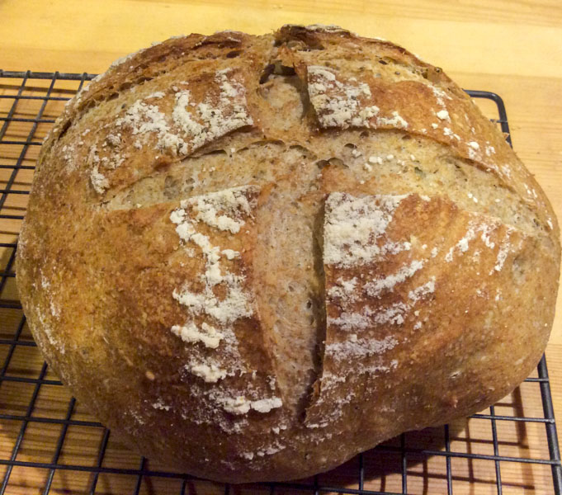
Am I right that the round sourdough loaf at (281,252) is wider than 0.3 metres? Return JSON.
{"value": false}
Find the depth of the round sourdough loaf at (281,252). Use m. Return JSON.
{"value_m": 0.325}
